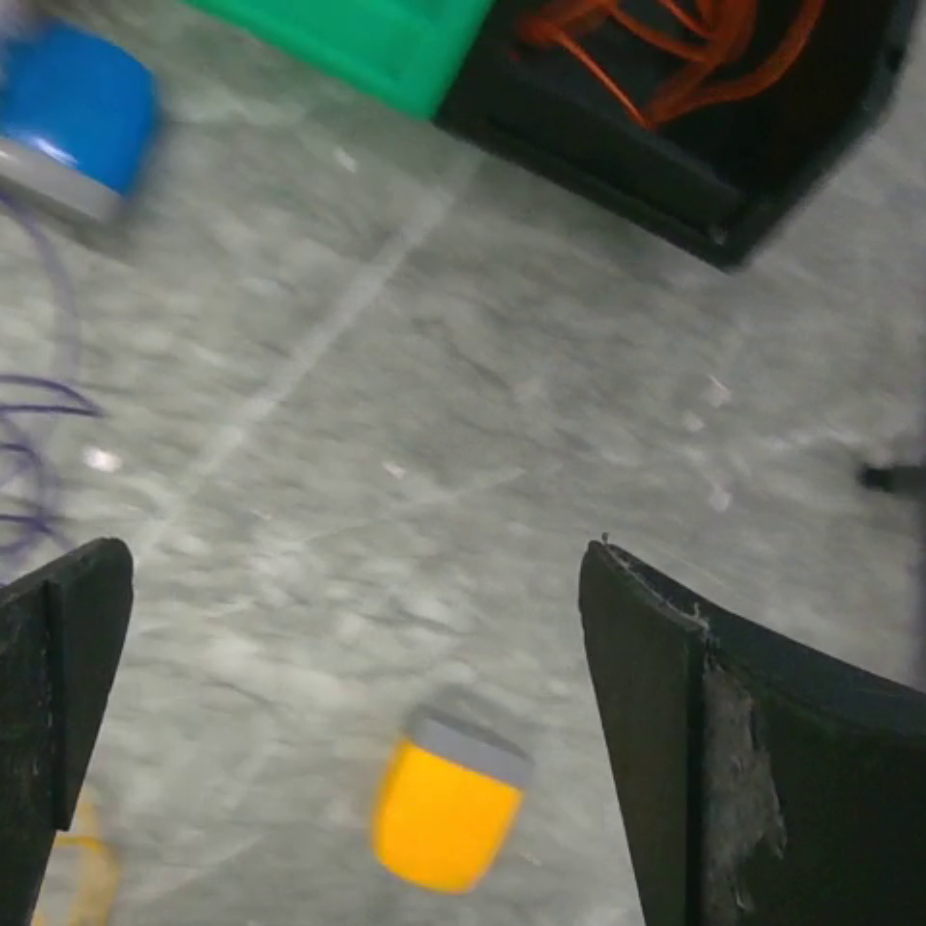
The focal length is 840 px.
Prompt: Is the fingertip distance to the green plastic bin located at [390, 43] shorter than 3.8 inches? Answer yes or no.
Response: no

Prompt: What's the remaining forward stroke to the black plastic bin located at [708, 174]? Tell me briefly.
Response: Around 6.5 inches to go.

Prompt: L/R offset to the black plastic bin located at [708, 174] from the tips? Tell me briefly.
Response: 4.4 inches to the right, more or less.

